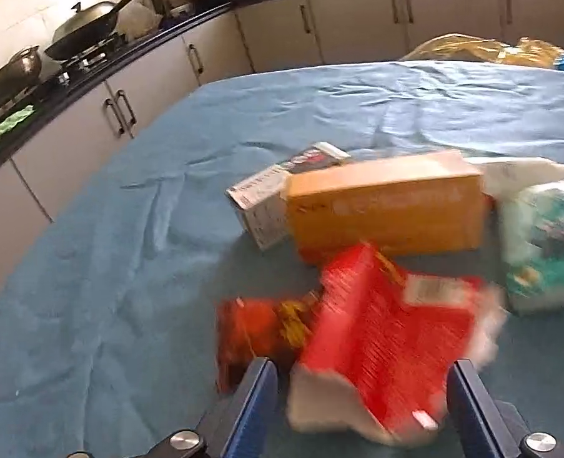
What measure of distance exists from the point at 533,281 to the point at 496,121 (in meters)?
0.200

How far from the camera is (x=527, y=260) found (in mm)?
157

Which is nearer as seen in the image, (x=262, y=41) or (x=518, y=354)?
(x=518, y=354)

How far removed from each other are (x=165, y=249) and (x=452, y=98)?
0.299m

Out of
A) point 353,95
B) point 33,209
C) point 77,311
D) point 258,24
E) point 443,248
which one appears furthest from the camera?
point 258,24

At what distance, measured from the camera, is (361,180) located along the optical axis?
0.195 m

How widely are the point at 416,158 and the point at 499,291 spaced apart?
86 millimetres

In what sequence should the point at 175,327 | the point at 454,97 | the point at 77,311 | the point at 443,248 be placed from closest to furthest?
the point at 443,248
the point at 175,327
the point at 77,311
the point at 454,97

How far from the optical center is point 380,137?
0.314m

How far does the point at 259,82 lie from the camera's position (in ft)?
1.721

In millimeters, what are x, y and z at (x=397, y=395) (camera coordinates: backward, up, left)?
(-136, -66, -44)

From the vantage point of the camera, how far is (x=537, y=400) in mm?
124

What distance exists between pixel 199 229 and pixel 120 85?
3.452 feet

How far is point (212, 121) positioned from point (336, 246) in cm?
30.3

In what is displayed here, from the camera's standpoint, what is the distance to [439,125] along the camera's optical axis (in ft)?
1.005

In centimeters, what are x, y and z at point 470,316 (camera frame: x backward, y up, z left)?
(-15.1, -3.8, -8.2)

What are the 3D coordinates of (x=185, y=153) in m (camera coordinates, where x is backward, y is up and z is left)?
(-0.405, 0.082, 0.107)

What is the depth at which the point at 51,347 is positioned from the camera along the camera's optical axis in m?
0.245

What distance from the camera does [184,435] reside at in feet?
0.252

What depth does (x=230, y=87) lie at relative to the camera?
21.48 inches

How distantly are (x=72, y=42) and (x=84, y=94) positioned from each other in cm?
35.9

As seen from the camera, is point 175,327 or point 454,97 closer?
point 175,327
